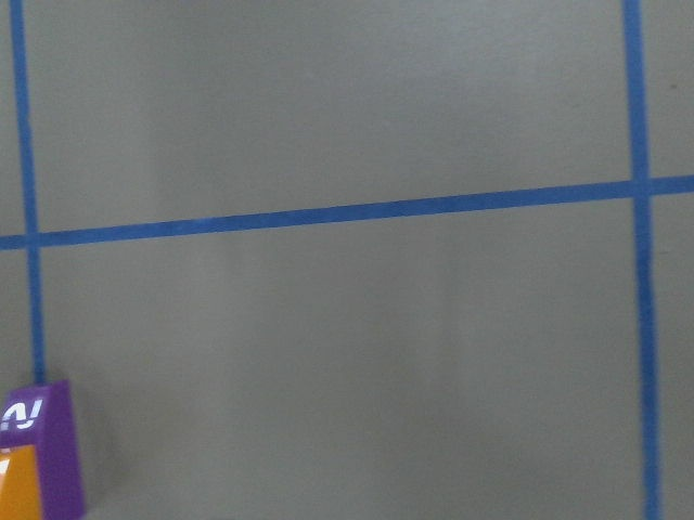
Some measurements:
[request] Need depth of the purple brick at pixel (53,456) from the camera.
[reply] 32.8 cm
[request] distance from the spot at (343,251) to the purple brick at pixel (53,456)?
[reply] 23.3 cm
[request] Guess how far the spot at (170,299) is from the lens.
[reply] 33.4 cm
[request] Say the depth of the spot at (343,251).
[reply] 31.7 cm
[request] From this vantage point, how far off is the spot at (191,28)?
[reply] 32.8 cm
